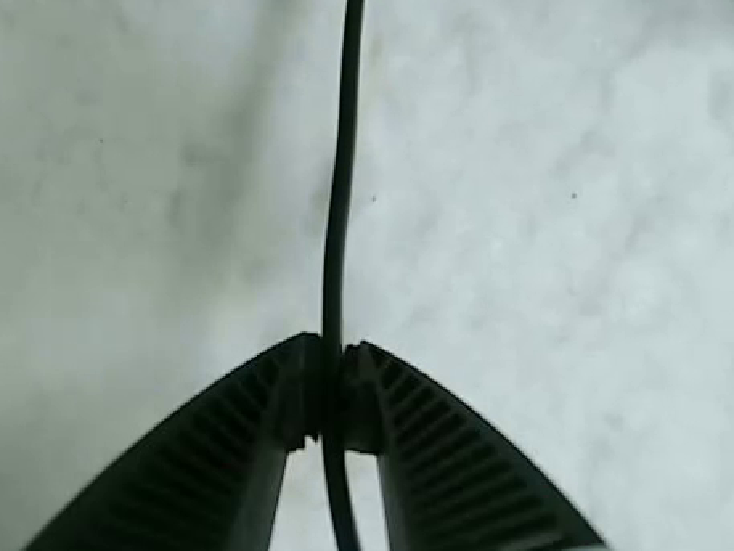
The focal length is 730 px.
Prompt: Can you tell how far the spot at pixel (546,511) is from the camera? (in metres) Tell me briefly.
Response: In this image, the depth of the spot at pixel (546,511) is roughly 0.090 m.

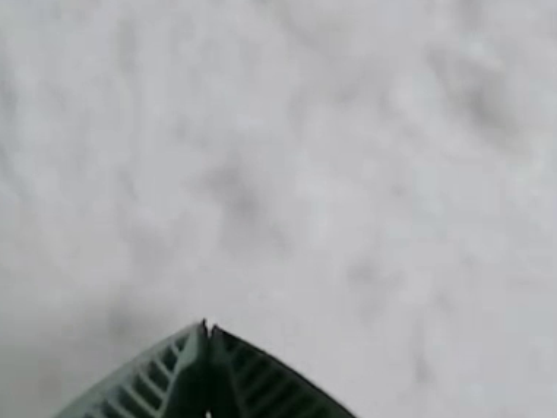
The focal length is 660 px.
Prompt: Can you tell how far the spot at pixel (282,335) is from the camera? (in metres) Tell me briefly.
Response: In this image, the depth of the spot at pixel (282,335) is roughly 0.128 m.

